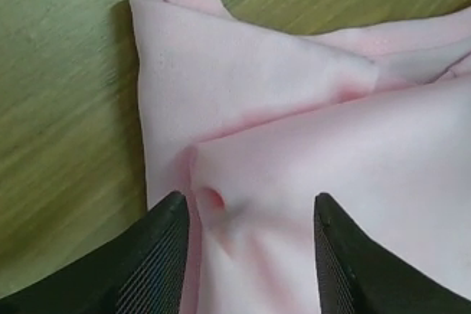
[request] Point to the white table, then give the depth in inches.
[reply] I don't see any white table in this image.
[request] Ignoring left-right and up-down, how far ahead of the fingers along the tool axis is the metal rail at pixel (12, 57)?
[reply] I don't see any metal rail in this image.
